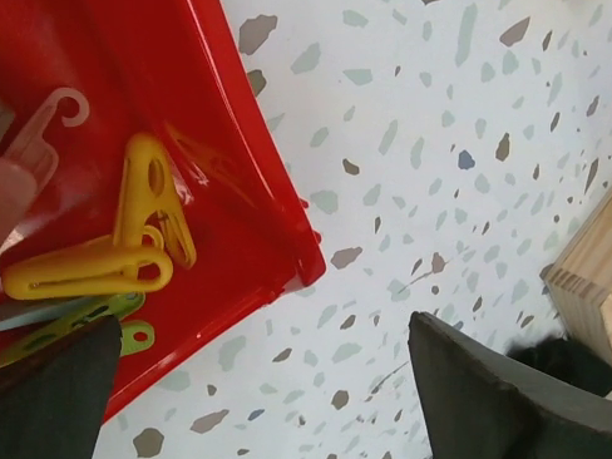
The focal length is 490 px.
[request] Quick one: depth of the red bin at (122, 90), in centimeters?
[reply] 17 centimetres
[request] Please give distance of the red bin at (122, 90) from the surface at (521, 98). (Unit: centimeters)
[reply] 26 centimetres
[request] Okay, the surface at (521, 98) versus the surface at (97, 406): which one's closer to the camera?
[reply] The surface at (97, 406)
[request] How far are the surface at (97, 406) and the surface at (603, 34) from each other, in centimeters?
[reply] 39 centimetres
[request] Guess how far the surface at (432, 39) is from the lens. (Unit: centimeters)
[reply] 26 centimetres
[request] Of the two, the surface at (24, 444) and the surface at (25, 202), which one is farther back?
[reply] The surface at (25, 202)
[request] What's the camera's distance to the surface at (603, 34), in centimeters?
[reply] 35 centimetres
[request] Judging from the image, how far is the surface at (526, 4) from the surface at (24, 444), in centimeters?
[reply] 32 centimetres
